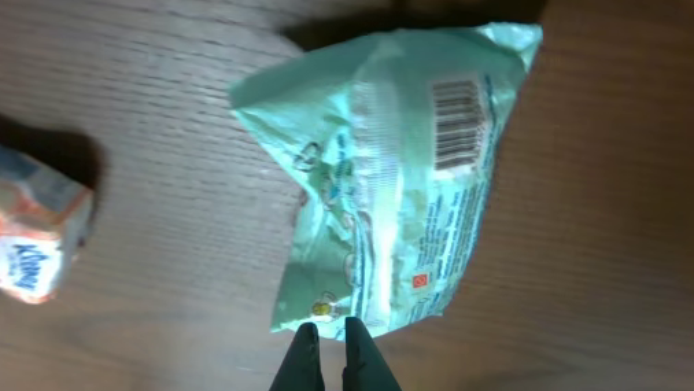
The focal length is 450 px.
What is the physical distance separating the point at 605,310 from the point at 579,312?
0.011 meters

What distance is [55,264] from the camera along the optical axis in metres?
0.155

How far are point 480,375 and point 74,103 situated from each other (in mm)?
239

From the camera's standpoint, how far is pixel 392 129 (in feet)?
0.370

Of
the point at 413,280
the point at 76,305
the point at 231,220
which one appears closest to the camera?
the point at 413,280

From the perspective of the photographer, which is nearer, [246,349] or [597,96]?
[597,96]

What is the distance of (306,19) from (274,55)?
1.5 cm

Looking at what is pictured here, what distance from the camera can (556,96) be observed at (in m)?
0.141

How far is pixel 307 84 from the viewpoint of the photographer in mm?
113

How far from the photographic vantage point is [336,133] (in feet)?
0.387

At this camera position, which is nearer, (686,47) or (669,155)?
(686,47)

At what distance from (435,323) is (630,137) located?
0.119 metres

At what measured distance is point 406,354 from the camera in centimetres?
24.1

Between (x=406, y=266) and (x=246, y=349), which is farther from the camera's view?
(x=246, y=349)

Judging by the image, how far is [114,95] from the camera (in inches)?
5.60

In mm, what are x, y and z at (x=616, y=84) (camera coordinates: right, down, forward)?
(81, -33, 138)

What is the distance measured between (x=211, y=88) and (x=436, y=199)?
0.257 feet

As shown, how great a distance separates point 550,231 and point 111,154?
170 mm

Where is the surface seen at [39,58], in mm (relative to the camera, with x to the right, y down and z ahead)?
(-98, -44, 134)

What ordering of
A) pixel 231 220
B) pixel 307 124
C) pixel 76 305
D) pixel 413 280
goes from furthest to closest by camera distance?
pixel 76 305 → pixel 231 220 → pixel 413 280 → pixel 307 124

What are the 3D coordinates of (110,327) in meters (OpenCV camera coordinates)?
(-0.130, 0.072, 0.236)

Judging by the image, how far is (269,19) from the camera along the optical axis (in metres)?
0.126

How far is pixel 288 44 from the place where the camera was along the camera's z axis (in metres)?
0.131
